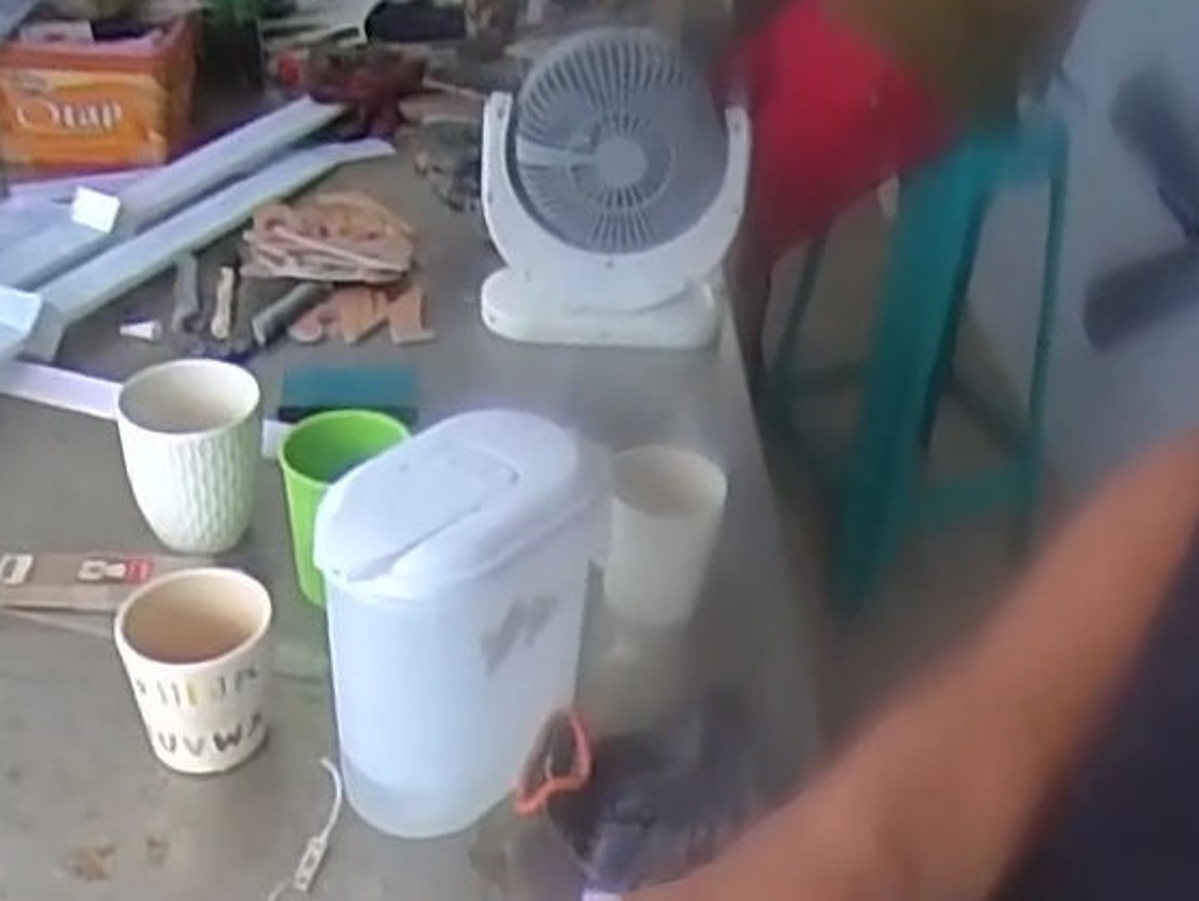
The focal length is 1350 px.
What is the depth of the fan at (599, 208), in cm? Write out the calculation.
Edges: (615, 27), (615, 345)
Physical size ≈ 25.0 cm
Size in pixels = 345 − 27 = 318 px
Depth = focal length × physical size ÷ size in pixels = 1350 × 25.0 ÷ 318 = 106.1 cm
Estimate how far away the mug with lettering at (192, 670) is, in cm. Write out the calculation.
Edges: (193, 567), (192, 775)
Physical size ≈ 10.8 cm
Size in pixels = √((193 − 192)² + (775 − 567)²) = 208 px
Depth = focal length × physical size ÷ size in pixels = 1350 × 10.8 ÷ 208 = 70.1 cm
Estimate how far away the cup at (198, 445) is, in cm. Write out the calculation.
Edges: (189, 357), (189, 555)
Physical size ≈ 12.3 cm
Size in pixels = 555 − 357 = 198 px
Depth = focal length × physical size ÷ size in pixels = 1350 × 12.3 ÷ 198 = 83.9 cm
